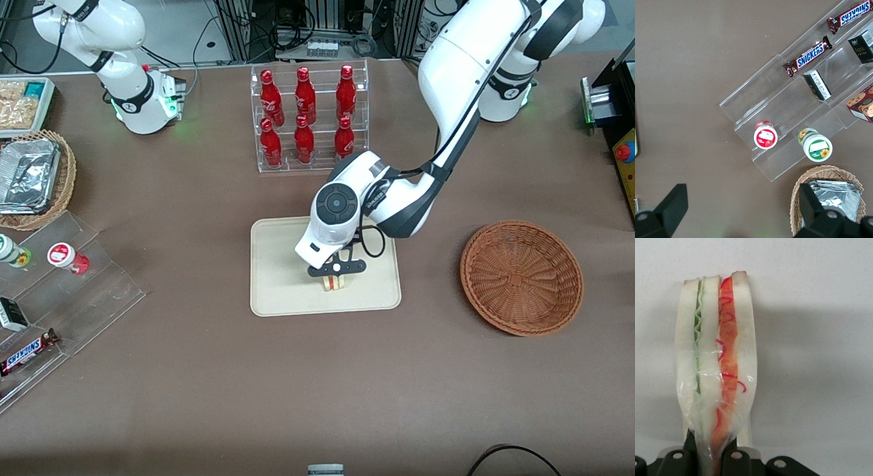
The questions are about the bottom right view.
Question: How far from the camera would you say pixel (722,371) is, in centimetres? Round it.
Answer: About 14 cm.

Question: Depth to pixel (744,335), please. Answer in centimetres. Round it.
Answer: I'd estimate 16 cm.

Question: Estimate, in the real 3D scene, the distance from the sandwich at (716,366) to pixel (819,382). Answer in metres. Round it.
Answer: Around 0.12 m, point to point.

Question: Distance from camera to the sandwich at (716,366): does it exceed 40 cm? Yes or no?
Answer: no

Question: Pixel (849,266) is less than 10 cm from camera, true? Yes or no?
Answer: no

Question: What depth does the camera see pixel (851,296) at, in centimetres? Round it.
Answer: Maybe 21 cm.

